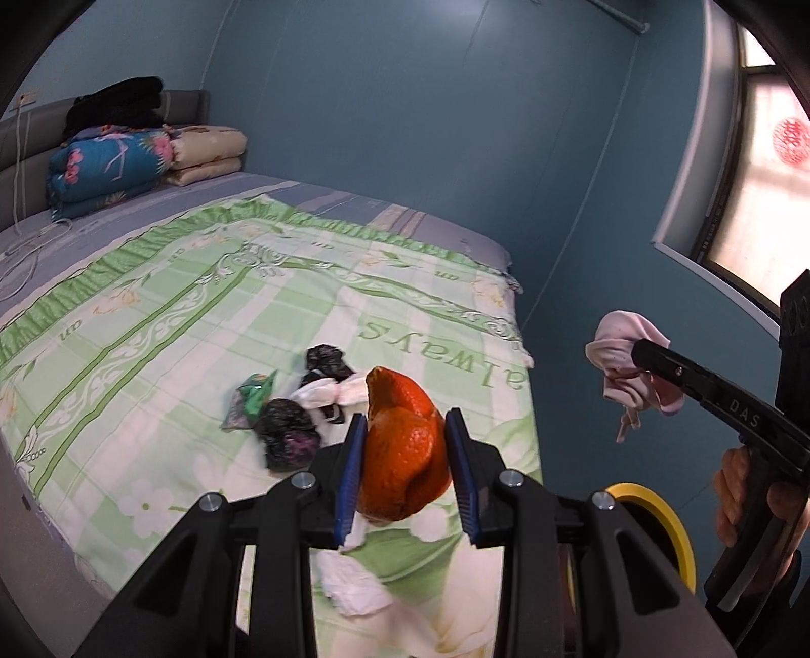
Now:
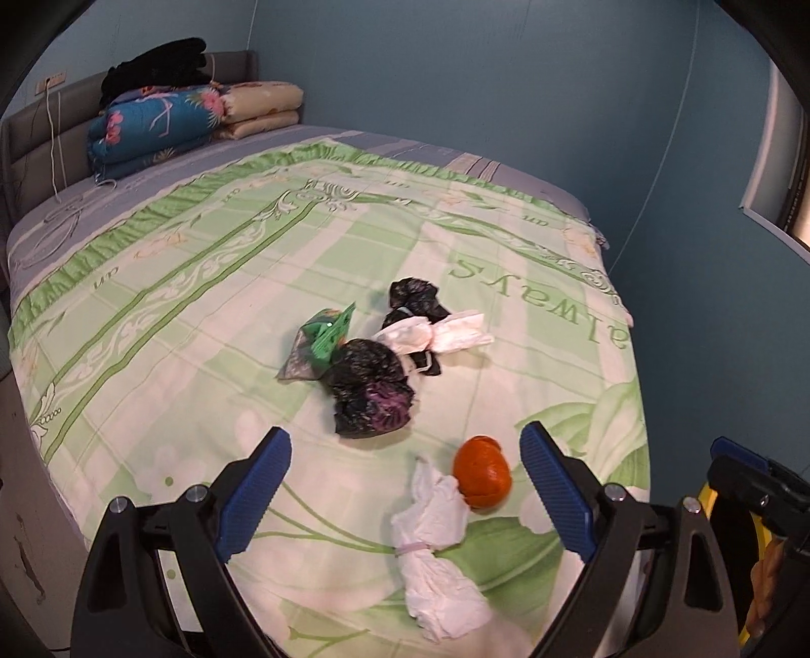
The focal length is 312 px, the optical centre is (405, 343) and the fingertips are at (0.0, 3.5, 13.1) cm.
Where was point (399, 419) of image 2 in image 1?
[311, 457]
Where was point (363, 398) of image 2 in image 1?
[283, 443]
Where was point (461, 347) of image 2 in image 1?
[363, 401]
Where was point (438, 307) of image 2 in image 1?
[345, 368]
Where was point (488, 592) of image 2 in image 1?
[387, 583]
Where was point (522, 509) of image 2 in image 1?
[412, 523]
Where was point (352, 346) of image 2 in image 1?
[274, 404]
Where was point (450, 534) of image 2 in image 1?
[353, 539]
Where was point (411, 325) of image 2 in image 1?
[318, 386]
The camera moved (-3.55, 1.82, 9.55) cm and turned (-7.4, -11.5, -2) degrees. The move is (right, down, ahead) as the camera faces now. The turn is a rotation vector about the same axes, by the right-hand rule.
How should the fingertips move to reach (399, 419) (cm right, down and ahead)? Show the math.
In image 1: (311, 457)
Lens distortion: too large to triangulate
Depth ≈ 24.6 cm
Right of the camera = (x − centre x) × depth ÷ focal length = (399 − 405) × 24.6 ÷ 312 = -0.5 cm
Down from the camera = (y − centre y) × depth ÷ focal length = (419 − 343) × 24.6 ÷ 312 = 6.0 cm
From the fingertips = (right, down, depth) − fingertips = (-0.5, 6.0, 24.6) − (0.0, 3.5, 13.1) = (-0.5, 2.5, 11.5) cm
Between the fingers? no
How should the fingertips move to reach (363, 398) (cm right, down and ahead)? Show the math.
In image 1: (283, 443)
Lens distortion: too large to triangulate
Depth ≈ 24.2 cm
Right of the camera = (x − centre x) × depth ÷ focal length = (363 − 405) × 24.2 ÷ 312 = -3.3 cm
Down from the camera = (y − centre y) × depth ÷ focal length = (398 − 343) × 24.2 ÷ 312 = 4.3 cm
From the fingertips = (right, down, depth) − fingertips = (-3.3, 4.3, 24.2) − (0.0, 3.5, 13.1) = (-3.3, 0.8, 11.1) cm
Between the fingers? no
